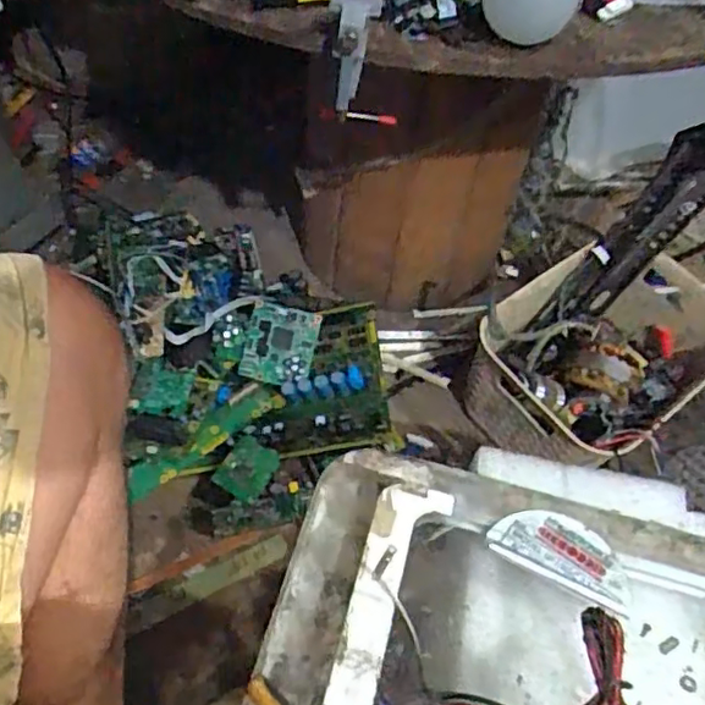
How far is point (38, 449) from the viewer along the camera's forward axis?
0.359m

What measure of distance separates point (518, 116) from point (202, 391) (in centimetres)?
48.6

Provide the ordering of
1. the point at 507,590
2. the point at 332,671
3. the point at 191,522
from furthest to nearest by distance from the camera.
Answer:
1. the point at 191,522
2. the point at 507,590
3. the point at 332,671

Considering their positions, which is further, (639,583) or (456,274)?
(456,274)

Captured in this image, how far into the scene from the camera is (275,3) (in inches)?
20.90

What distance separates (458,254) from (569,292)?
0.513 feet

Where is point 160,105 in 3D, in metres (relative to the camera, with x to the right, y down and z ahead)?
(-0.359, -0.461, 1.280)

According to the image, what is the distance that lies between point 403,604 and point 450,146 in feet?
1.866

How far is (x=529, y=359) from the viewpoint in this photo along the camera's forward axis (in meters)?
0.814

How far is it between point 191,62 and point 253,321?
0.579 metres

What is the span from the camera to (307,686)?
382 mm

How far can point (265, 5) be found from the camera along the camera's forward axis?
0.531 meters

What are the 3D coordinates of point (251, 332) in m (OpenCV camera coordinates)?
(-0.124, -0.024, 0.848)

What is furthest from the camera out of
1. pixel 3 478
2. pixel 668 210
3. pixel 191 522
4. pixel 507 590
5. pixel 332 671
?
pixel 668 210

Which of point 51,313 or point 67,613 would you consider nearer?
point 51,313

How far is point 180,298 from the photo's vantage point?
2.866 feet

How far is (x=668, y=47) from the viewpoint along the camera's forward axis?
531 mm

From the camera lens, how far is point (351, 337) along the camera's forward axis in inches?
34.60

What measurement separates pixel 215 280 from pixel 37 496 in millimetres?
576

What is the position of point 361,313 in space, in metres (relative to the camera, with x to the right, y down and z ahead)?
(0.010, -0.050, 0.902)

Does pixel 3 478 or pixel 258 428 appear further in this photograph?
pixel 258 428

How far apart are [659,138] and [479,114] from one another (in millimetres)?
838

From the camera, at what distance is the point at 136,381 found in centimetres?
82.1
